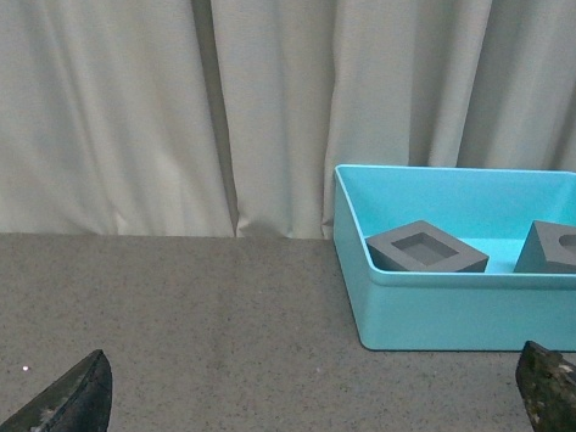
Looking down the gripper's axis, how far ahead of the tips is the box at [477, 320], in centimeters? Format: JSON
Answer:
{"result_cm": 29.3}
Camera view: the box at [477, 320] left or right of the gripper? Format: JSON
Answer:
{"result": "right"}
